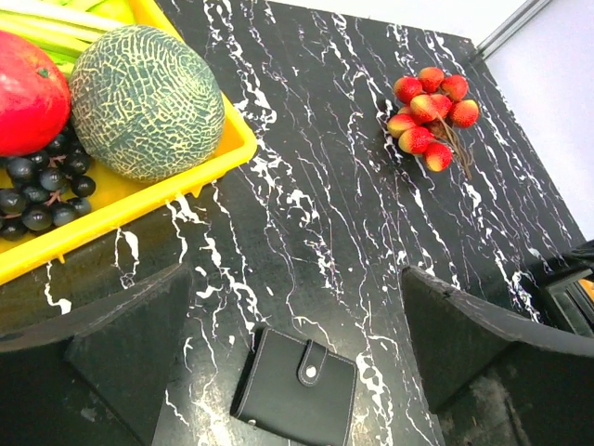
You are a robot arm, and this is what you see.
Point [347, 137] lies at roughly nineteen inches from the camera.
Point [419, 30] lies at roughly twenty-seven inches from the camera.
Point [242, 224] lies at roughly fifteen inches from the camera.
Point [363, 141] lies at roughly twenty inches from the camera.
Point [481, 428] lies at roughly three inches from the camera.
